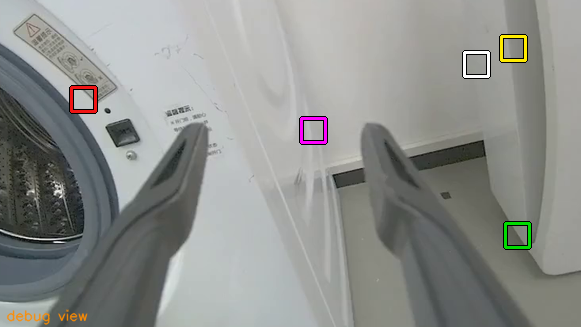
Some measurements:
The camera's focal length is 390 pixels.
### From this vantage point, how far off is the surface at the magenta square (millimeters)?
782 mm.

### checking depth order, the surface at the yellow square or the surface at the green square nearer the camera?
The surface at the yellow square.

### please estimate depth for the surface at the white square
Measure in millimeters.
596 mm.

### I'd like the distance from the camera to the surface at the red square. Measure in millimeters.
309 mm.

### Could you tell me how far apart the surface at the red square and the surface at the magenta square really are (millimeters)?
521 mm.

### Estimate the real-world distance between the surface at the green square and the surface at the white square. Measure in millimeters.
316 mm.

